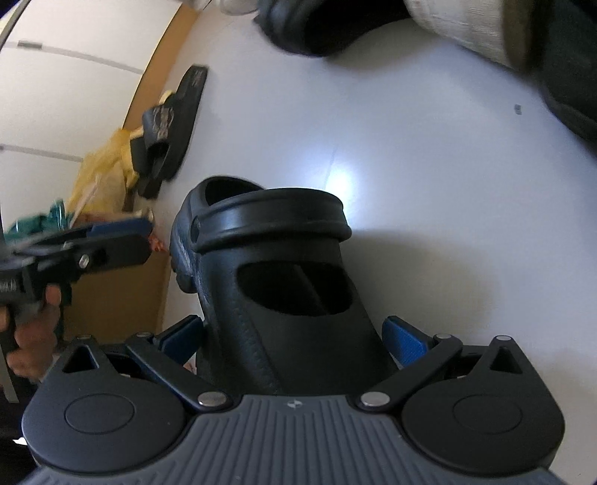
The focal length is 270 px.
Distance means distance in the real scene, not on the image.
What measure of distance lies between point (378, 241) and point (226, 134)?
11.93 inches

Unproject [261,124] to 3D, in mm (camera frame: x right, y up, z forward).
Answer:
(-46, 164, 330)

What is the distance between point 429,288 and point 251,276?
128mm

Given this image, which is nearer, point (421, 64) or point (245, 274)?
point (245, 274)

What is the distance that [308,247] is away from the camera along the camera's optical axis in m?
0.12

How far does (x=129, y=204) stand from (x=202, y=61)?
1.605ft

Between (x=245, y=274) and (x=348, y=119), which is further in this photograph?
(x=348, y=119)

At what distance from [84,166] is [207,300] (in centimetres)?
74.3

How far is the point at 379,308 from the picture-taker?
0.20m

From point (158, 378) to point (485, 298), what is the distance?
0.598 ft

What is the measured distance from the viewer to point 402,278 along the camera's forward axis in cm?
19.4

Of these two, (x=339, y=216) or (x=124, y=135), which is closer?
(x=339, y=216)

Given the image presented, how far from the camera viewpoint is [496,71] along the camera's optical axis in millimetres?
141

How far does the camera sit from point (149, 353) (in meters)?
0.07

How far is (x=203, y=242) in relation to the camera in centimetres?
12.2

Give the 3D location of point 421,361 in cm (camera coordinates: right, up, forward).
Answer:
(3.7, -3.3, 7.3)

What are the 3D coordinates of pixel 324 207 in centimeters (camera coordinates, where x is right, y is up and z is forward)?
(1.2, 2.0, 12.6)

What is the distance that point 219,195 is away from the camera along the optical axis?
171 millimetres

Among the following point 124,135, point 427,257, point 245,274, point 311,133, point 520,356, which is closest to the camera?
point 520,356

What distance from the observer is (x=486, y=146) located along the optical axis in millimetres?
153

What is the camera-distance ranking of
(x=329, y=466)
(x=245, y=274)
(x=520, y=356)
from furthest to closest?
(x=245, y=274), (x=520, y=356), (x=329, y=466)

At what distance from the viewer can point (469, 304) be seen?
0.16m

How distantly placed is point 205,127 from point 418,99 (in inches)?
15.27
